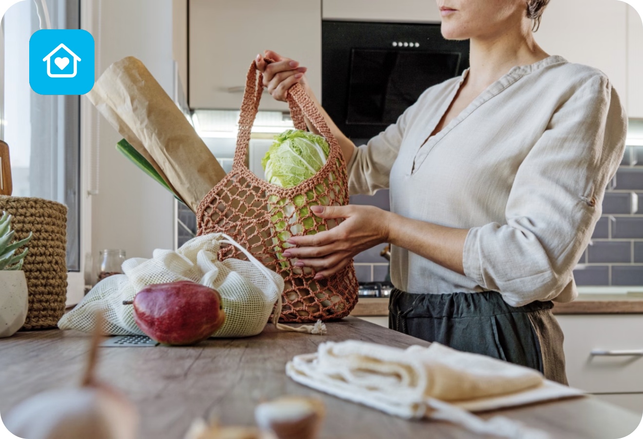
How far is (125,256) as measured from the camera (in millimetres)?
1641

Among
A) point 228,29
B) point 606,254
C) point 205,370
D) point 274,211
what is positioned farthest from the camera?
point 606,254

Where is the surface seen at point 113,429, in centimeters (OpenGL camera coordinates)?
(-9, -9, -25)

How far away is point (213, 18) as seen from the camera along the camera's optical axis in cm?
216

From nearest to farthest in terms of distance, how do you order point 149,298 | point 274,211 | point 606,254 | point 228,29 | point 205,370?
point 205,370 < point 149,298 < point 274,211 < point 228,29 < point 606,254

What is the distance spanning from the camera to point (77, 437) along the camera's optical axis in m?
0.24

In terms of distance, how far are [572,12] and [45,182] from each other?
2019mm

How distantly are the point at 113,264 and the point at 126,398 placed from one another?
1.19 m

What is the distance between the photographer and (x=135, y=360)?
49 cm

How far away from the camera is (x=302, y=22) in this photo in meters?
2.18

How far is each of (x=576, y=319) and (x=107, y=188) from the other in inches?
59.1

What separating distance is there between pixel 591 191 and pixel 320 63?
5.07ft

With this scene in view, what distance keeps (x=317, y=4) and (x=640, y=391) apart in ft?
5.69

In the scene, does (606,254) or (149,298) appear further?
(606,254)

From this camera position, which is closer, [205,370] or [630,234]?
[205,370]

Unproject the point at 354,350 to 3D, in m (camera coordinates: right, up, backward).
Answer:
(0.02, -0.09, -0.38)

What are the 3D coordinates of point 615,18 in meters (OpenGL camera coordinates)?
(1.17, 0.80, -2.28)

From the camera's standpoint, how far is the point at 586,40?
228 centimetres

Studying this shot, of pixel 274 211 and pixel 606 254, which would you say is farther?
pixel 606 254

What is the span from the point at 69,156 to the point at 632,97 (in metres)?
2.08

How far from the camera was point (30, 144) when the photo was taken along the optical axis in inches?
51.4

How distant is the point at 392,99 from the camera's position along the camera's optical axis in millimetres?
2238

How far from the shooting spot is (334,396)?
36cm
